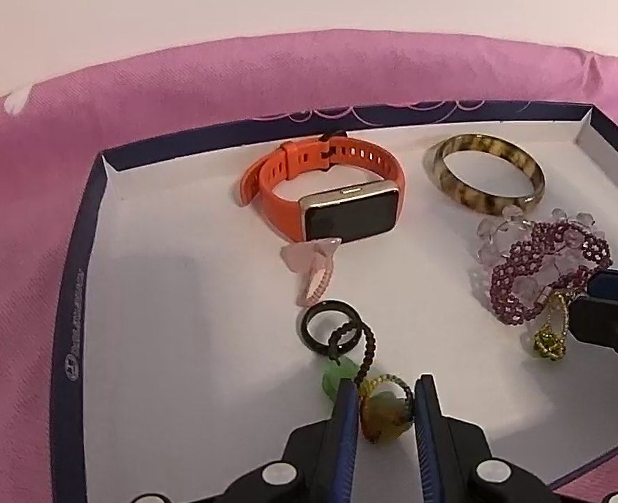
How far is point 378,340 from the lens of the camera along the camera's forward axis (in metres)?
0.153

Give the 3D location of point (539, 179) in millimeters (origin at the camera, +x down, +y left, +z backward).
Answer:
(-41, -123, -207)

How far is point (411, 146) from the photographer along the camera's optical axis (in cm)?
22.8

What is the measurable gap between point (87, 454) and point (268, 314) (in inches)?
3.30

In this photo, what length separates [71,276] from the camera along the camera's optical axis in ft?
0.470

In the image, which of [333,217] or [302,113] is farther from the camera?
[302,113]

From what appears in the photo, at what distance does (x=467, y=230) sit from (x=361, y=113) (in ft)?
0.262

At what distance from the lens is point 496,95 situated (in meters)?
0.286

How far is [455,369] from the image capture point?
0.470 ft

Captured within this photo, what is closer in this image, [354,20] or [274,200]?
[274,200]

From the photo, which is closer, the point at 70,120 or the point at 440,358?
the point at 440,358

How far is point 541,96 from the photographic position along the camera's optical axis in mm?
290

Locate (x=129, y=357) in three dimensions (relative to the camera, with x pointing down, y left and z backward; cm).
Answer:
(3.8, 6.9, -14.9)

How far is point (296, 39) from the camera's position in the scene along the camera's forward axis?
25.7 centimetres

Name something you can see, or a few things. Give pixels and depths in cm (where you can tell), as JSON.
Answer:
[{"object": "brown-green stone pendant", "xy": [383, 416], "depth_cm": 12.1}, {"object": "black ring", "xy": [326, 323]}, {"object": "orange smartwatch", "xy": [324, 186]}, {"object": "purple beaded bracelet", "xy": [541, 264]}, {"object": "tortoiseshell bangle", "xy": [485, 172]}, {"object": "pink ring charm", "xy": [313, 277]}]

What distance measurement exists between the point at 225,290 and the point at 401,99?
0.189m

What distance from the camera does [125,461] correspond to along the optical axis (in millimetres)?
122

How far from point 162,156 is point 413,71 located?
0.174 m
